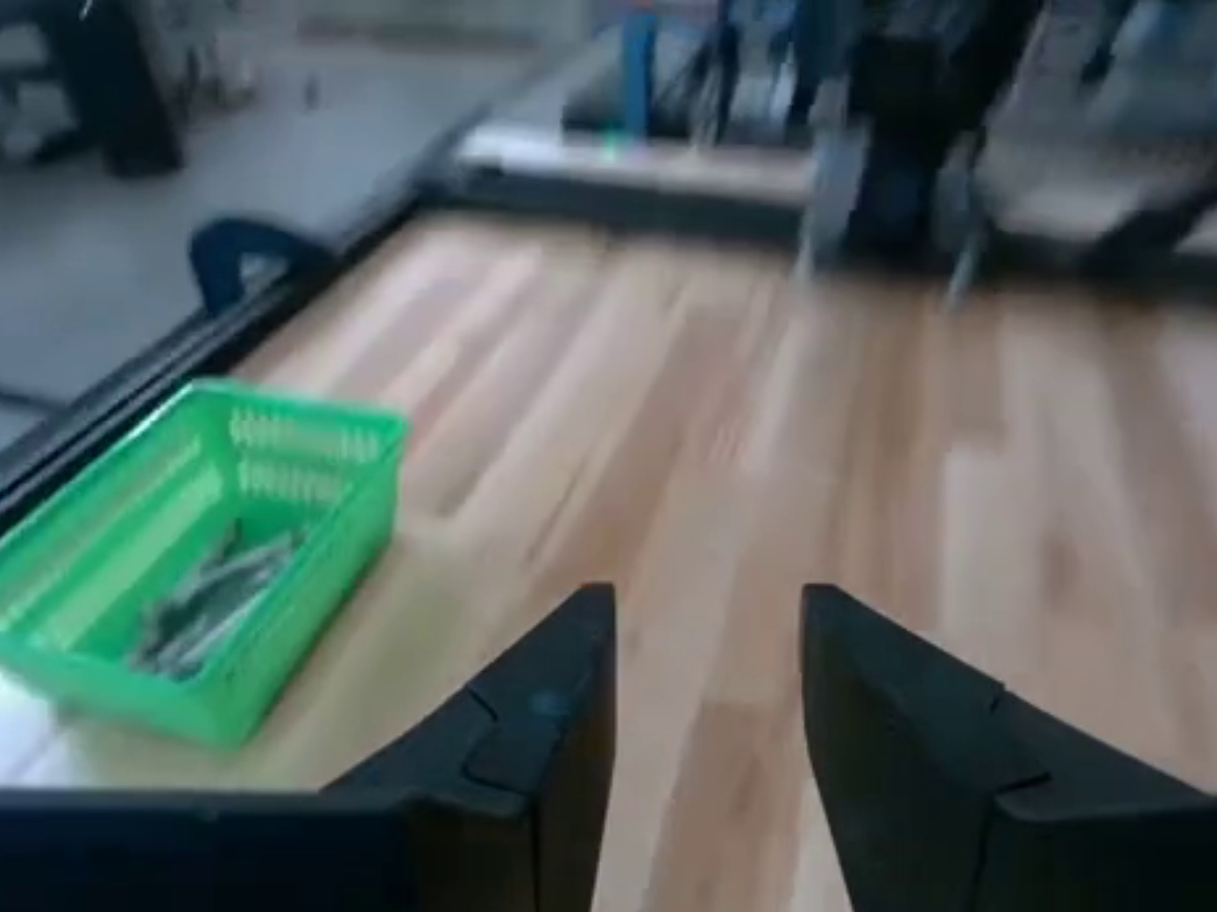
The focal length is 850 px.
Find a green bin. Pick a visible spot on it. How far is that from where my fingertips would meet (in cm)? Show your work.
Where the fingertips would meet: pixel (717, 629), depth ~ 11.0 cm
Green bin: pixel (269, 461), depth ~ 39.6 cm
Ahead = object depth - fingertip depth = 39.6 - 11.0 = 28.6 cm
Right of the fingertips ~ -18.2 cm
Down from the fingertips ~ -2.8 cm
Distance = sqrt(ahead**2 + right**2 + down**2) = sqrt(28.6**2 + (-18.2)**2 + (-2.8)**2) = 34.0 cm
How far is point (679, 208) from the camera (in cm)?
65.2
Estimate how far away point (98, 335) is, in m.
2.220
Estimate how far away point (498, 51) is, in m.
4.362
